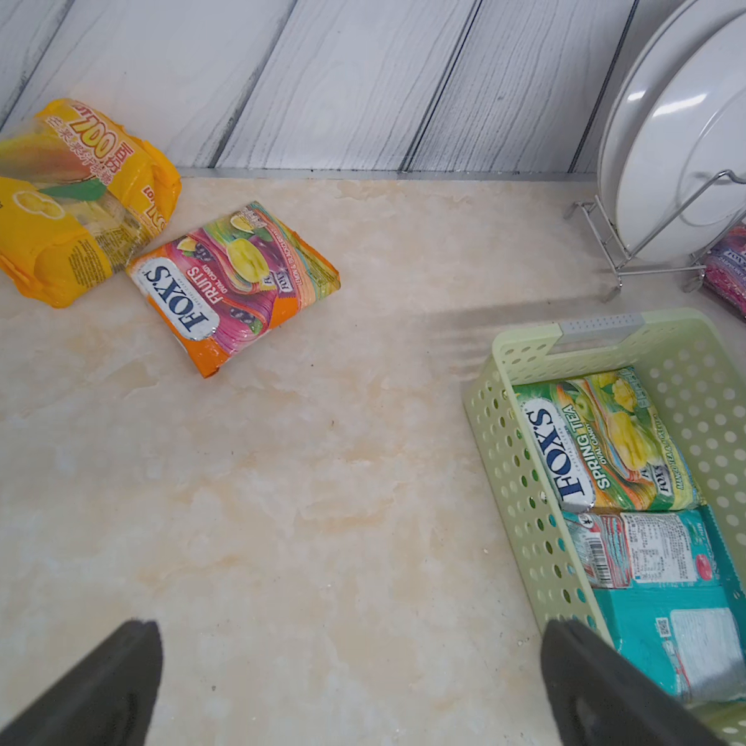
- Where's the teal packet near (683, 630) relative to the claw, left or right?
= right
- In the image from the wrist camera, what shift lines the gripper up on the puffy yellow bag near (58, 195)? (Unit: centimeters)
= 23.6 left, then 7.0 up
- Give me the depth of the puffy yellow bag near (58, 195). (Unit: centimeters) Just the number.
= 34.9
- Compute the distance along the gripper's forward axis from the finger tips to the teal packet near (683, 630). (Unit: centimeters) Just the number.
= 13.4
